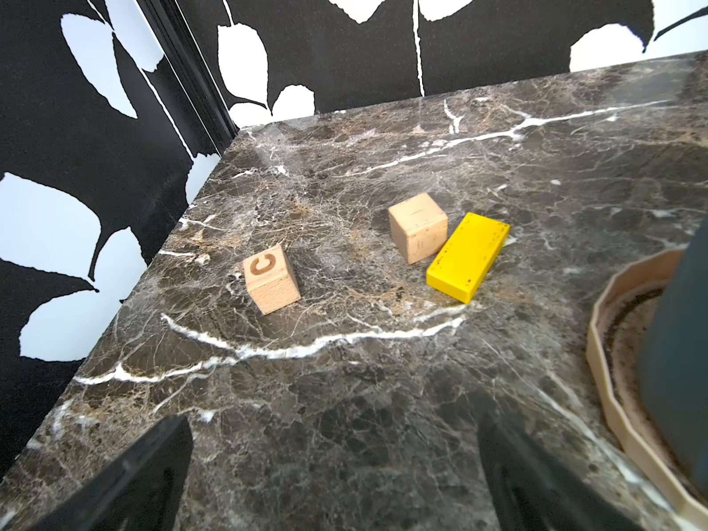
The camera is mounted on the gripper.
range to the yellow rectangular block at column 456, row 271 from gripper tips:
0.123 metres.
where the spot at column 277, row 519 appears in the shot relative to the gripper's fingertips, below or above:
Below.
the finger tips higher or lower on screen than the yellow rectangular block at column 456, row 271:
Lower.
